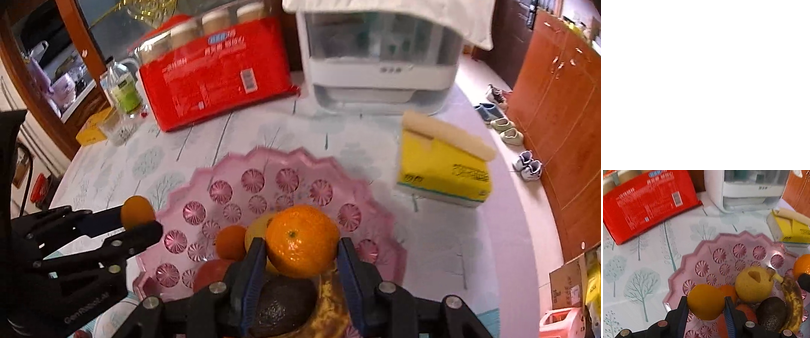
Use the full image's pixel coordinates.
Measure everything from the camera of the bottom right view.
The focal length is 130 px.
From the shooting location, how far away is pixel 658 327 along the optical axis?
66 mm

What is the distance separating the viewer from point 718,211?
1.288 ft

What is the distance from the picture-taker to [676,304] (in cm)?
17.5

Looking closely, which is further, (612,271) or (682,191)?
(682,191)

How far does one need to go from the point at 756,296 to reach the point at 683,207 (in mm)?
307

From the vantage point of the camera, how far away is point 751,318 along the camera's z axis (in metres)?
0.157

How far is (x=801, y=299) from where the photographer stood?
0.170 metres

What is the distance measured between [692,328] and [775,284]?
0.173 metres

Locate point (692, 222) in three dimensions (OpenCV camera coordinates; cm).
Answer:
(-4.1, -9.3, 36.3)

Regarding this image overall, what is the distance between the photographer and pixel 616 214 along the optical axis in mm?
260

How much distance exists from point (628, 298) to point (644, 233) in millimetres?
195

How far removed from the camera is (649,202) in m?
0.295

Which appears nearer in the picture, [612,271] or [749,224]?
[612,271]

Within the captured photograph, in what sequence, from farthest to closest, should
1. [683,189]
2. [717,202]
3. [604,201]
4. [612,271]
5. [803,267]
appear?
[717,202] > [683,189] > [612,271] > [604,201] > [803,267]

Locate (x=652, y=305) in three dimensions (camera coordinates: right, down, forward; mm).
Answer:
(-112, 105, 229)

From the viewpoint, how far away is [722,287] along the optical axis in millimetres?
209

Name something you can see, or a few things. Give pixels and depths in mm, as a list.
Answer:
- yellow-orange fruit [706, 302]: 98 mm
- white appliance [746, 186]: 288 mm
- pink tray [684, 260]: 209 mm
